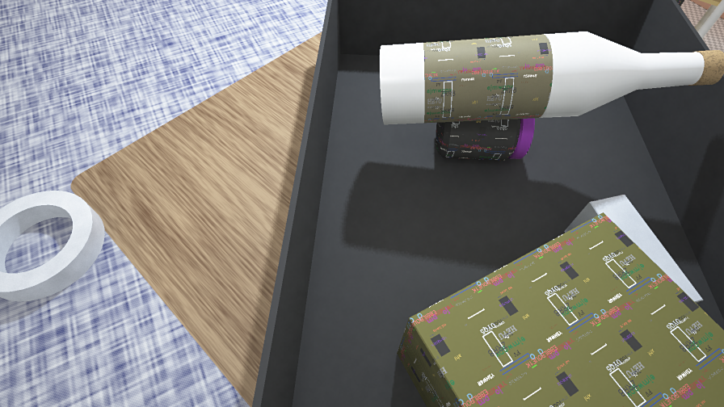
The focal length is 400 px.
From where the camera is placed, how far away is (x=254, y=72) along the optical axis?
1.870 feet

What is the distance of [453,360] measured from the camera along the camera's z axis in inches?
10.16

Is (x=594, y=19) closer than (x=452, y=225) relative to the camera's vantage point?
No

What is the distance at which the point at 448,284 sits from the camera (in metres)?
0.393

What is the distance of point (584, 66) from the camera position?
345 millimetres

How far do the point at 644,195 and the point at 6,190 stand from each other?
2.357ft

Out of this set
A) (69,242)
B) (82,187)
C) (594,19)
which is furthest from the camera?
(594,19)

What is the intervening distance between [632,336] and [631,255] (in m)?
0.063

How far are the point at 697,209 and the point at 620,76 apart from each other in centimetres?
17.7

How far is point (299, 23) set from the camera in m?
0.637

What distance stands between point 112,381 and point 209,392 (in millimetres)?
85

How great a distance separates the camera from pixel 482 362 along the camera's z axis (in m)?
0.258

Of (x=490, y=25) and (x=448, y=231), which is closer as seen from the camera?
(x=448, y=231)

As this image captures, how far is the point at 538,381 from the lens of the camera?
0.252m

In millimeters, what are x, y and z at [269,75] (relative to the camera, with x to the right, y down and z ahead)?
(-130, -180, 566)

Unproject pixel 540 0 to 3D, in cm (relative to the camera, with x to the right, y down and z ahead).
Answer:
(22.6, -25.7, 50.9)

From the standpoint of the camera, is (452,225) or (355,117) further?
(355,117)

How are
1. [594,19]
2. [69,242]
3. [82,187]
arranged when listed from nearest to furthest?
[69,242]
[82,187]
[594,19]

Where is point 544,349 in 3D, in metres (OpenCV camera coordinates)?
(0.119, 0.095, 0.263)

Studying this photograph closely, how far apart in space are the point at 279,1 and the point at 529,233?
54.4 cm

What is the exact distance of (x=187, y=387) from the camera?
1.122ft

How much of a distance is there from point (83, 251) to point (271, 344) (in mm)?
259

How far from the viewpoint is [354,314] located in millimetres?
375
